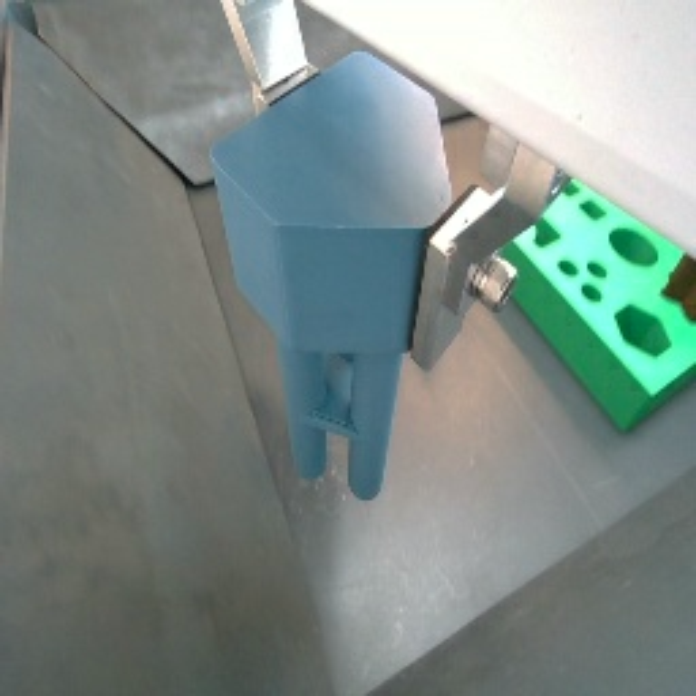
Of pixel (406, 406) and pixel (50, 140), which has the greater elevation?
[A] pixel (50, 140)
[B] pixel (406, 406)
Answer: A
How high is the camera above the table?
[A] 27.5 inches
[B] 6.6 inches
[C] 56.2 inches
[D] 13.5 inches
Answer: D
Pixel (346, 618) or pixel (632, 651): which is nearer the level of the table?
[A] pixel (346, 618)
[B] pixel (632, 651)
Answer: A
